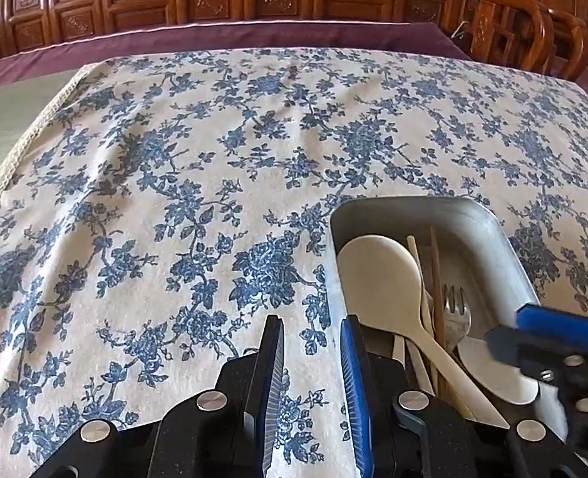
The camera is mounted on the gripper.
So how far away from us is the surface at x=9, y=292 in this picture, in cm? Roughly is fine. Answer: Somewhere near 25 cm.
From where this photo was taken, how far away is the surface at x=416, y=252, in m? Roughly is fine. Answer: I'd estimate 0.26 m.
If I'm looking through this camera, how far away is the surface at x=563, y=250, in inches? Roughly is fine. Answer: Estimated at 12 in.
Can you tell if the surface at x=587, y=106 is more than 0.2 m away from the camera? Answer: yes
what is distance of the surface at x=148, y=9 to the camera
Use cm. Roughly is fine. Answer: 105 cm from the camera.
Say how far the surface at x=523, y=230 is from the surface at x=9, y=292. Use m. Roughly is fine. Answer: Close to 0.46 m.
